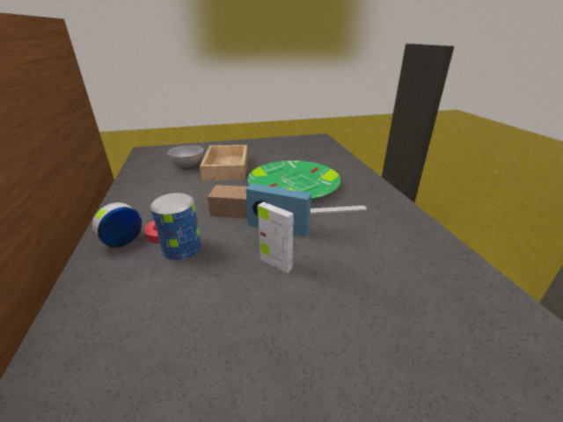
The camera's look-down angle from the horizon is 31 deg.
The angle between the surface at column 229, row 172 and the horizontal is 90 deg.
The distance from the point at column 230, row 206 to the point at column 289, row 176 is 10.4 in.
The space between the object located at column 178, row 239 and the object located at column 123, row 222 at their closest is 2.5 in.
